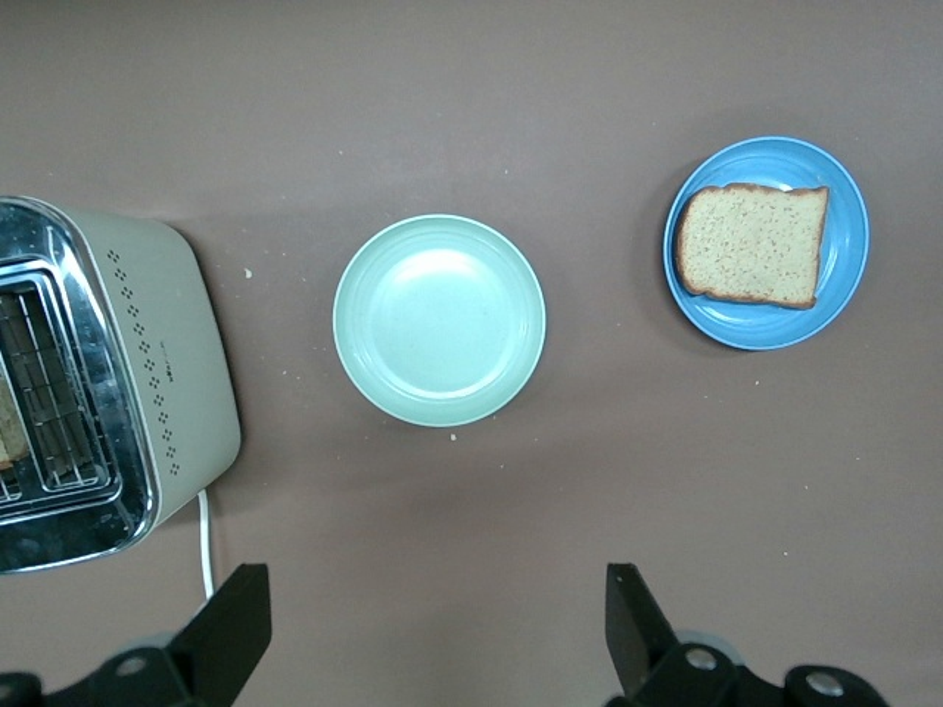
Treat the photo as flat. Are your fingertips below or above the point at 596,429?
In the photo, the fingertips are below the point at 596,429.
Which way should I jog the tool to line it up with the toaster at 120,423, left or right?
Going by the photo, left.
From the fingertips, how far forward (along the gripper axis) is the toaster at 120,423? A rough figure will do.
22 cm more.
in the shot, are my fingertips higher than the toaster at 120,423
No.
